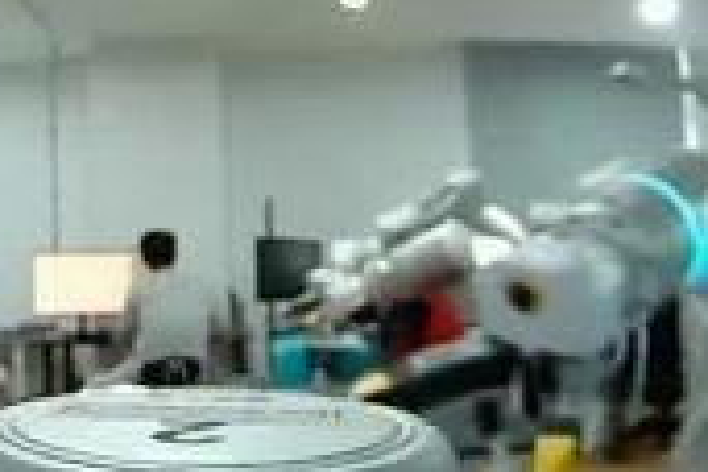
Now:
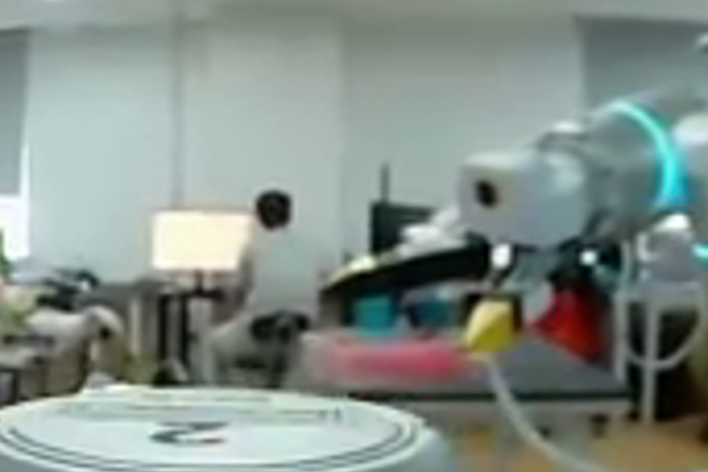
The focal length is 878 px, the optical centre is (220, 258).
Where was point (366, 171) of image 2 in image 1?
[250, 207]
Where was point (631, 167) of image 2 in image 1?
[664, 251]
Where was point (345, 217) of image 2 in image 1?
[230, 255]
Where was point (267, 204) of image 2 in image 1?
[151, 245]
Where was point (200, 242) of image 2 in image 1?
[83, 284]
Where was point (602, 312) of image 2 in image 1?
hidden
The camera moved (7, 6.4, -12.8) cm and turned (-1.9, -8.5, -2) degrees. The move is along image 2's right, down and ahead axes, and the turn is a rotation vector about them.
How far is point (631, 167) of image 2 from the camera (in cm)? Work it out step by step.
Same point in image 1: (664, 251)
Lens distortion: too large to triangulate
Depth: about 64.8 cm
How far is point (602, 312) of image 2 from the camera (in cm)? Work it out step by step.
Same point in image 1: hidden, so can't triangulate
Depth: about 420.1 cm
